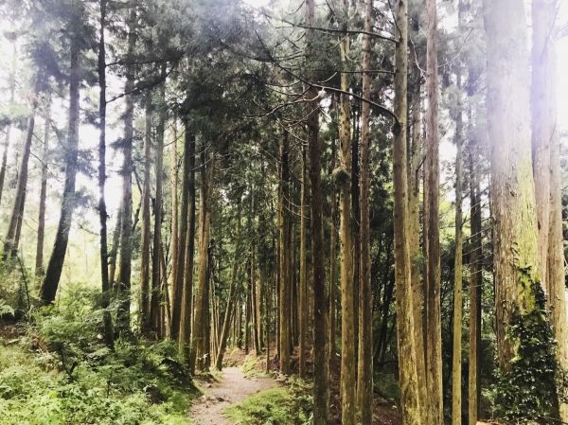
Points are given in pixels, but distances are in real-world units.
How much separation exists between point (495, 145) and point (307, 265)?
42.4ft

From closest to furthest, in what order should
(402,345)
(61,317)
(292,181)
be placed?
(402,345) → (61,317) → (292,181)

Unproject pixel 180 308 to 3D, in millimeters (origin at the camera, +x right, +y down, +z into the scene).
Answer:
(-3256, 3003, 12656)

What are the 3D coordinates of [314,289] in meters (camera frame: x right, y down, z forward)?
(0.62, 1.54, 8.11)

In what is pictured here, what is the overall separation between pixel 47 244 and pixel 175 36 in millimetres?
29647

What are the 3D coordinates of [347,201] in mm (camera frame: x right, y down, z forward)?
(1460, -259, 9203)

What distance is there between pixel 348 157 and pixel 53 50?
8.71 metres

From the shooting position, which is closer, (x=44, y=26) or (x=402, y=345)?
(x=402, y=345)

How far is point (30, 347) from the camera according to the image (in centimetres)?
859

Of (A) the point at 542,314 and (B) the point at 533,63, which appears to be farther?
(B) the point at 533,63

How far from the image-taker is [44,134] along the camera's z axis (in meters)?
20.0

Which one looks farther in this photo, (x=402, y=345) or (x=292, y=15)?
(x=292, y=15)

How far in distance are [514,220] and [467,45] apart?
8.69 meters

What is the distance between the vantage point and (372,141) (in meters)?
14.5

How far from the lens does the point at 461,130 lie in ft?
37.4

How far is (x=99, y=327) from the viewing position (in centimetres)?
994

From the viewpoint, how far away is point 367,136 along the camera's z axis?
363 inches

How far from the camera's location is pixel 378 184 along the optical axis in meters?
16.3

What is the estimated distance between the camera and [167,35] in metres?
10.8

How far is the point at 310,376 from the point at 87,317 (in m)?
8.97

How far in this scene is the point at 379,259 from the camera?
20047 millimetres

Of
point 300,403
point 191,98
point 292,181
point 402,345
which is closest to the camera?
point 402,345

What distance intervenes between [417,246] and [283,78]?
18.7ft
